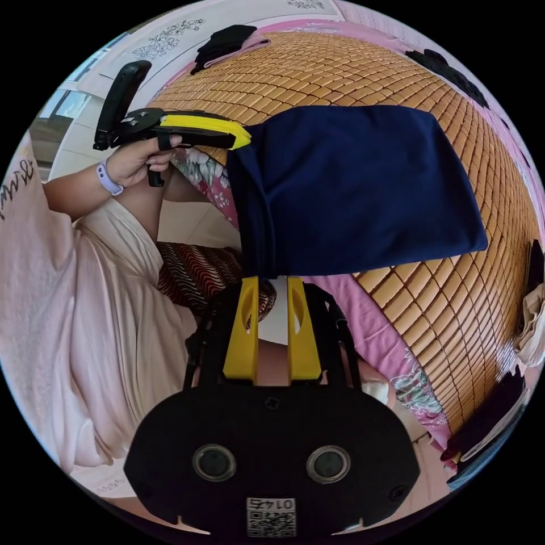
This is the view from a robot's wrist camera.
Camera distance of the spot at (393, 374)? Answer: 15.9 centimetres
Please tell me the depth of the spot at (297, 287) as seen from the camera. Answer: 10.4 centimetres
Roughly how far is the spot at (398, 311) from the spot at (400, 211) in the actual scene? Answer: 10.6 centimetres
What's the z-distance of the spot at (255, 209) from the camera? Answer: 16.3 centimetres
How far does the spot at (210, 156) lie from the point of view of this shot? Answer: 18.9 centimetres
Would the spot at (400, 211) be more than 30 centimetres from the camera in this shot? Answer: no
